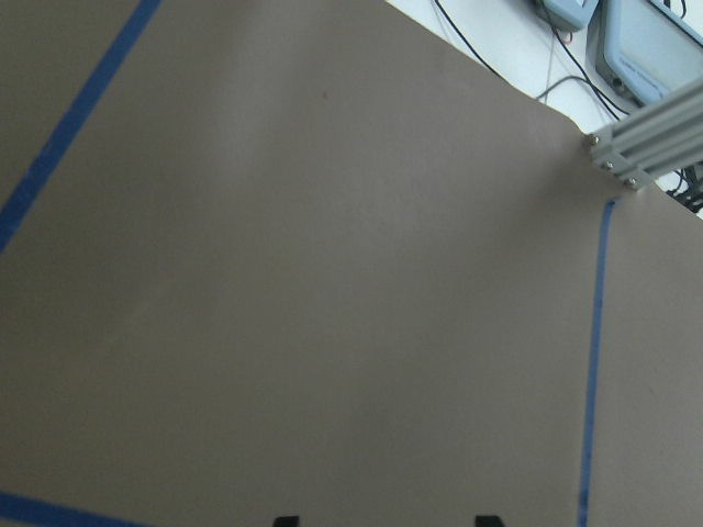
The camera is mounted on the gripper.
**What's the distance from my viewpoint to point column 175, row 105, in inches? Number only.**
11.7

**When you look at this photo, can you tell me which of the two, point column 347, row 257 or point column 118, row 357, is positioned farther away from the camera that took it?**
point column 347, row 257

**How far away does point column 327, row 464 sit from the point where this was shot, in inches? Number only.**
11.1

**Could you work out the distance between point column 327, row 464 and point column 118, row 357, in inches? Number only.**
4.9

**Point column 514, row 372 is how far from the camera, in inches? Number only.**
14.2

**Relative to the camera, is point column 22, row 247 farther off than point column 327, row 344? Answer yes or no.**
No.

